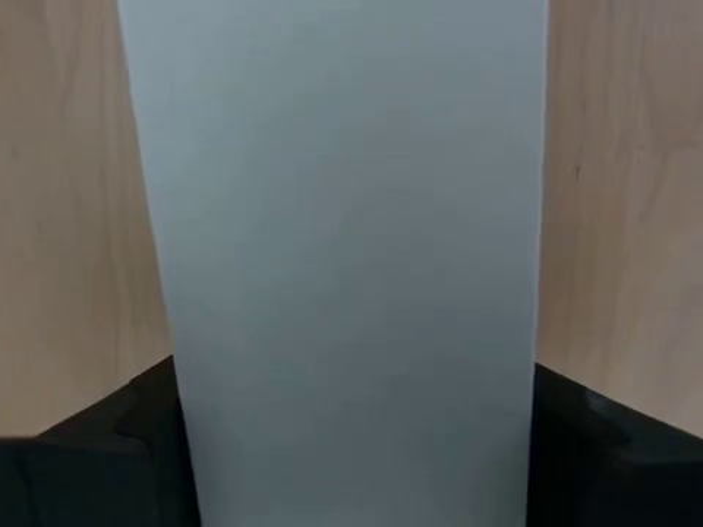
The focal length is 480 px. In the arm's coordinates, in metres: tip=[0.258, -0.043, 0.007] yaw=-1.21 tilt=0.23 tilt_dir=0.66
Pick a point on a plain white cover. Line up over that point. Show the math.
Plain white cover: pixel (336, 264)
Where the gripper would land: (342, 346)
Error right in the image ≈ -0.003 m
Error up in the image ≈ 0.024 m
Image right, in the arm's axes = (cos(yaw), sin(yaw)) = (cos(-1.21), sin(-1.21)) = (0.353, -0.936)
Image up, in the arm's axes = (-sin(yaw), cos(yaw)) = (0.936, 0.353)
Move = error right * image right + error up * image up = -0.003 * (0.353, -0.936) + 0.024 * (0.936, 0.353) = (0.021, 0.011) m
Target = tip + move = (0.258, -0.043) + (0.021, 0.011) = (0.279, -0.032) m
Distance to move = sqrt(0.021^2 + 0.011^2) = 0.024 m
Lined up before the move (within 0.02 m)? 0.024 >= 0.02, so no
